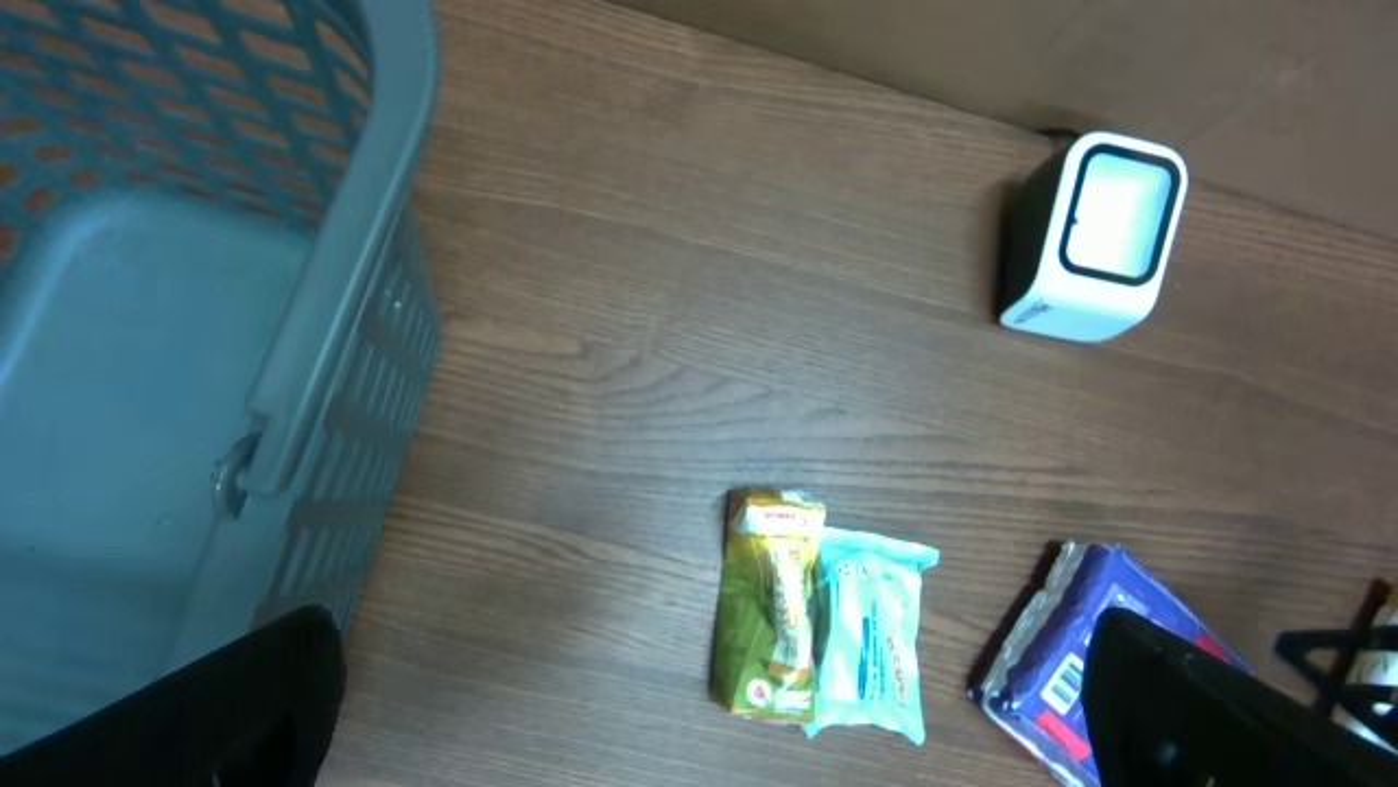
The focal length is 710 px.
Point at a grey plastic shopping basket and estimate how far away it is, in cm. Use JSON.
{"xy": [221, 315], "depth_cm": 42.4}
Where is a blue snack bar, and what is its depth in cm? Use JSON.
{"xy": [1027, 696], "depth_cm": 42.4}
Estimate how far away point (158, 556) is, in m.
0.400
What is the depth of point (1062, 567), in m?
0.480
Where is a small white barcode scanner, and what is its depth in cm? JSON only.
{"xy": [1099, 204], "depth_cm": 46.2}
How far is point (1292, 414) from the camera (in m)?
0.546
